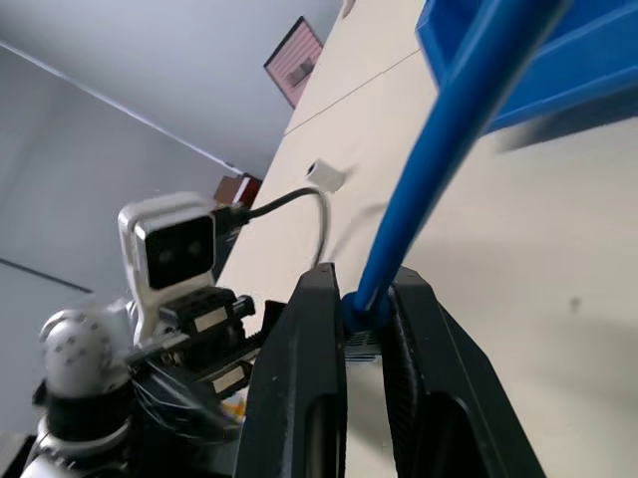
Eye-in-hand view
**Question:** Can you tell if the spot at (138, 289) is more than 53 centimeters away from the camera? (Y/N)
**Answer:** N

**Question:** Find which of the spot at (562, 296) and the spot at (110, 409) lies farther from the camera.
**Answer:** spot at (110, 409)

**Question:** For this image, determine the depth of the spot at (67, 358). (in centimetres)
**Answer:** 24.6

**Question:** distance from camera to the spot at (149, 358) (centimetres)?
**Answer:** 20.1

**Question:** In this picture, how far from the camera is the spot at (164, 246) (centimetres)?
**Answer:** 20.6

